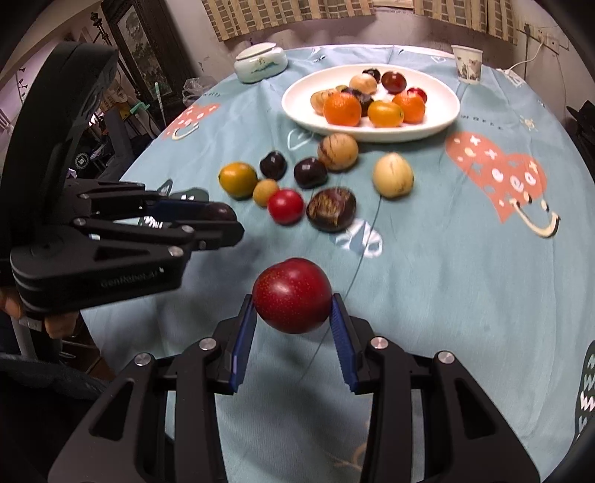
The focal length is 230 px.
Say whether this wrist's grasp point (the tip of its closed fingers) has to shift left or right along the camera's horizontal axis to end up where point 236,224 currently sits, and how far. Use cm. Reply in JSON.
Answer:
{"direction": "left", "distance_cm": 4.1}

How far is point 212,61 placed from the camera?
3.677 feet

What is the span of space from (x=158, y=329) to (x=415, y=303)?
0.225m

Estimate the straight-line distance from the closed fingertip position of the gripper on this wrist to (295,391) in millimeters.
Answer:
64

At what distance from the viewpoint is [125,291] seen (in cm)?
6.9

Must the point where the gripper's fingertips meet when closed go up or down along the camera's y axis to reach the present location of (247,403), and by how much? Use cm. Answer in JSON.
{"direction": "down", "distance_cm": 7.9}

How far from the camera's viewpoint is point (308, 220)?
194 millimetres

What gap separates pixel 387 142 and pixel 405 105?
0.065 m

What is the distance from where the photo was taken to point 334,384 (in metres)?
0.129

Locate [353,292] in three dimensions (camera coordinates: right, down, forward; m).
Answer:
(0.043, 0.036, 0.161)

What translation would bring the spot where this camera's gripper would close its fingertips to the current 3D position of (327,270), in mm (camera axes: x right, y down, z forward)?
(24, -15, 47)

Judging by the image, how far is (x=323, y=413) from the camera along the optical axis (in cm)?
11.8

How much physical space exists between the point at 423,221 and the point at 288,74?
1.522 feet

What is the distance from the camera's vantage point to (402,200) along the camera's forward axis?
18.9 centimetres

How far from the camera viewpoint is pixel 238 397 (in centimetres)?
13.6

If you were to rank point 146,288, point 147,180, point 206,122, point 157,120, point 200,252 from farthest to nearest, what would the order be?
point 157,120, point 206,122, point 147,180, point 200,252, point 146,288

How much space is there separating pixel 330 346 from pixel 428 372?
89mm

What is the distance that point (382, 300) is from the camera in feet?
0.500

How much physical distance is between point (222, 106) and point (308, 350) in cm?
47.5

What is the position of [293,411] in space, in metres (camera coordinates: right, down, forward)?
(-0.001, 0.113, 0.123)

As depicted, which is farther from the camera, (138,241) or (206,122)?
(206,122)

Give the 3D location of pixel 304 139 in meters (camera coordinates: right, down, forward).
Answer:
(0.012, -0.132, 0.269)

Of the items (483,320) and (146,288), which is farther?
(483,320)

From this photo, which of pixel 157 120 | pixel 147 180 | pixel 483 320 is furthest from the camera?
pixel 157 120

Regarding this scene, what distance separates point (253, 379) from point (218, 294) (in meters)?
0.079

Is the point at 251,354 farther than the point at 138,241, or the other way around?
the point at 251,354

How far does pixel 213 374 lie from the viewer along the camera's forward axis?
2.46 inches
